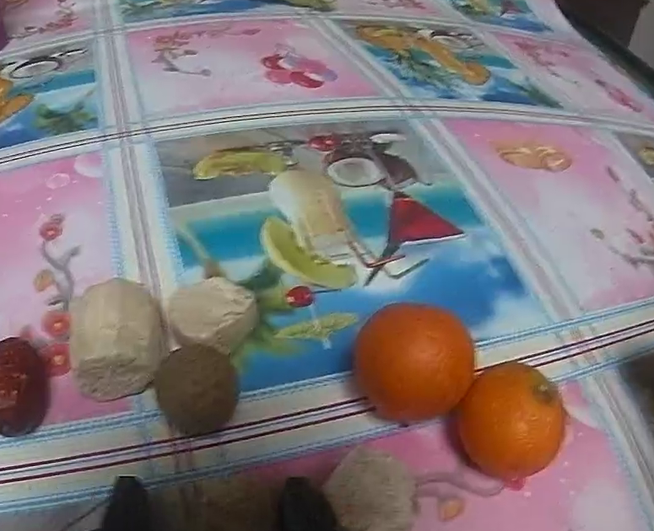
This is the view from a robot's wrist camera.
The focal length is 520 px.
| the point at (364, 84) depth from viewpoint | 11.2 inches |
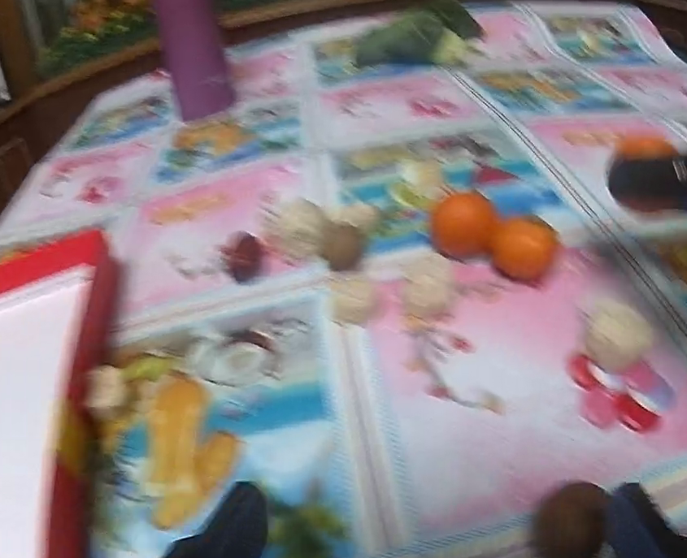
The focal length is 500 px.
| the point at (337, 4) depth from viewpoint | 46.6 inches |
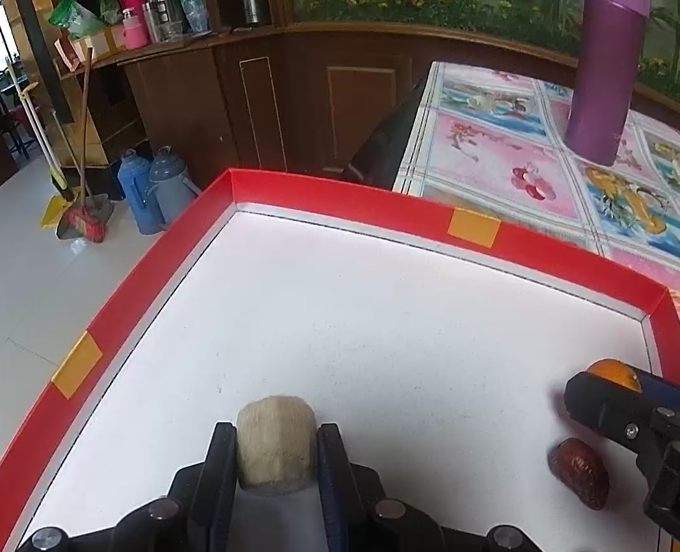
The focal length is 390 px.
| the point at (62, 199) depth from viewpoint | 69.4 inches |
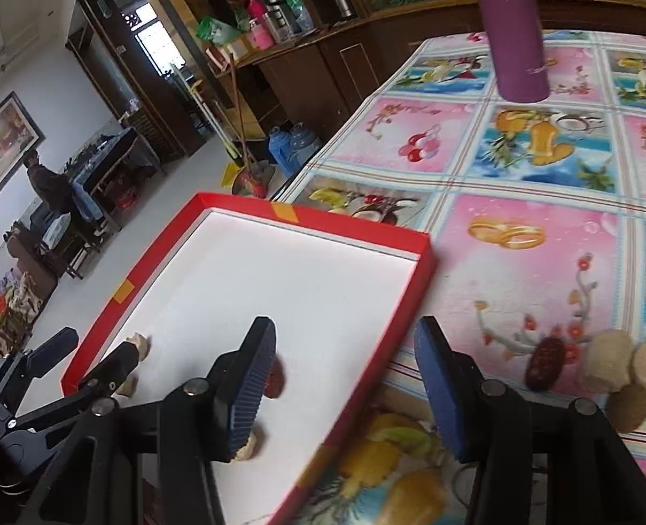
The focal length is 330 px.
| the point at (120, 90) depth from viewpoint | 135.2 inches |
